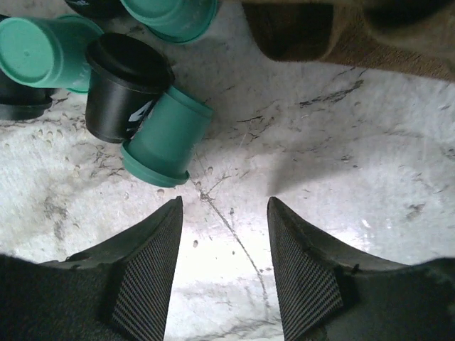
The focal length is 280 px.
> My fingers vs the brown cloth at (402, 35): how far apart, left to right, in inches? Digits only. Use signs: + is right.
1.4
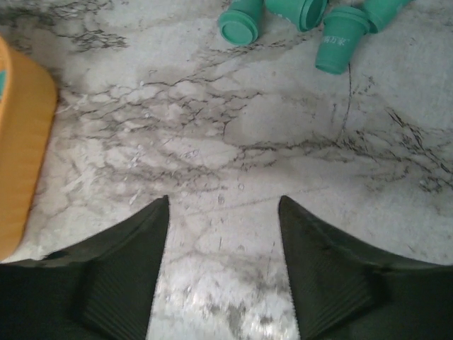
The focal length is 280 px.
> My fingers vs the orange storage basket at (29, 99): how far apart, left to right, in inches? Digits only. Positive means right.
-7.1
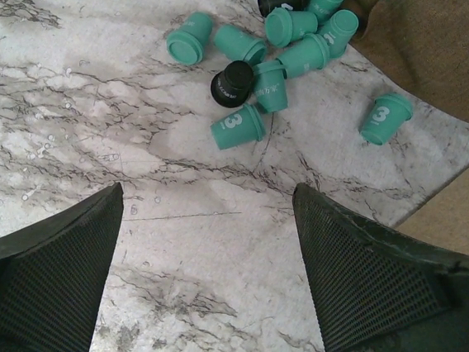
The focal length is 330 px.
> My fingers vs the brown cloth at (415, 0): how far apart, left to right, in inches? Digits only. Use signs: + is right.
6.5
